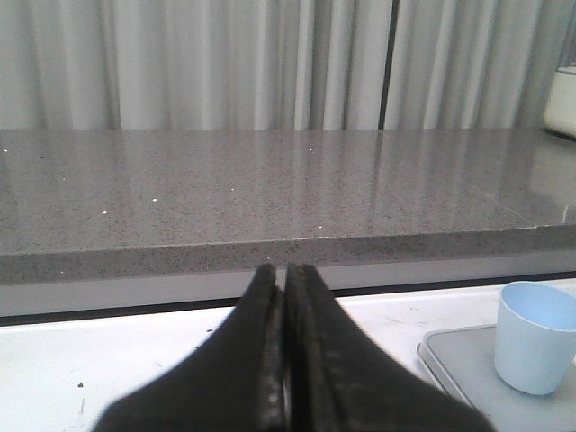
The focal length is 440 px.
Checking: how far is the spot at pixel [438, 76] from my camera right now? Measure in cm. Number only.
117.6
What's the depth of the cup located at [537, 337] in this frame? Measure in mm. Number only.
379
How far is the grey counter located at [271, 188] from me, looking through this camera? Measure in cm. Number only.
73.6
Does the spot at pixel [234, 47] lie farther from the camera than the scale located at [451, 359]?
Yep.
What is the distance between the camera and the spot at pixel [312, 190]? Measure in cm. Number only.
73.3
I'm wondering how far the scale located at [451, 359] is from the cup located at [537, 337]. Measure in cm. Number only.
9.8
